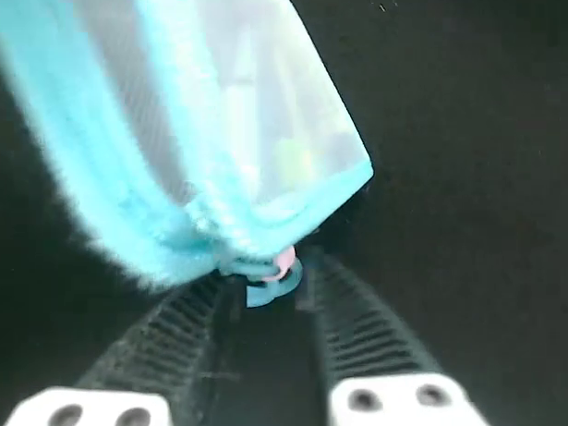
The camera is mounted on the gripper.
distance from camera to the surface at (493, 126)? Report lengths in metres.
~0.320 metres
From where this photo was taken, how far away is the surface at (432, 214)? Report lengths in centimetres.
~28.6 centimetres
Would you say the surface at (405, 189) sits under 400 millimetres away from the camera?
yes
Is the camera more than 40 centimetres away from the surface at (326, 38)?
no
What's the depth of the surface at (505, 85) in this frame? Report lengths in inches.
~13.1 inches
